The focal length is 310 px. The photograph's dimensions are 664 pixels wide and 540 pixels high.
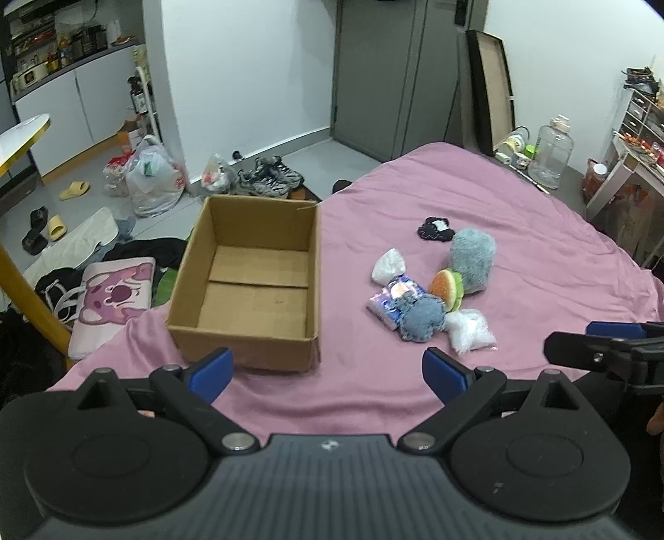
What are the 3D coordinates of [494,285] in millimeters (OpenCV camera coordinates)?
(258, 11, 437)

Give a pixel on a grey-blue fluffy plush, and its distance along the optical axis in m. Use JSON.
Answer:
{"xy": [473, 260], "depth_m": 0.391}

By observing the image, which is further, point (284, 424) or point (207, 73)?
point (207, 73)

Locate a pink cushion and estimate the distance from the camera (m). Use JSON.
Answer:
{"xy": [114, 297], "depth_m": 0.804}

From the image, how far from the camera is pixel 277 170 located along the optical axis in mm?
1274

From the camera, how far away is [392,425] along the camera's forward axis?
312 mm

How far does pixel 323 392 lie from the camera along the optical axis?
0.338 m

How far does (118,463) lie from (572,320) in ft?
1.813

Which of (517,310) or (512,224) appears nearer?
(517,310)

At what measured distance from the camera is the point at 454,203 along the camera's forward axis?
55.9cm

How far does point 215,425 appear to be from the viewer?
65 millimetres

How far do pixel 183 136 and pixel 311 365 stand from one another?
119.7 centimetres

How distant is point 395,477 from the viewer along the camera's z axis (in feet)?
0.161

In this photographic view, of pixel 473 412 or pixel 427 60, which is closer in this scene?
pixel 473 412

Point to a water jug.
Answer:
(550,156)

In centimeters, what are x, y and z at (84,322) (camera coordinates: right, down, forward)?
(-74.7, 13.2, 71.8)

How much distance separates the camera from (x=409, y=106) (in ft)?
4.184

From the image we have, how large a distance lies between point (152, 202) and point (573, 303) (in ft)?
4.776

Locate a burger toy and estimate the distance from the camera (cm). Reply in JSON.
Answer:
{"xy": [447, 289], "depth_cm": 38.7}

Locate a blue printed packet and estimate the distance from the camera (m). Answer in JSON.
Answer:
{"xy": [388, 297], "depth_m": 0.397}

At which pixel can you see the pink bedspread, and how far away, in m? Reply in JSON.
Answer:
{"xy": [519, 233], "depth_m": 0.518}

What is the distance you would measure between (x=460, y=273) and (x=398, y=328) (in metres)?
0.118

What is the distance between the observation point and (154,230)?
3.807 ft
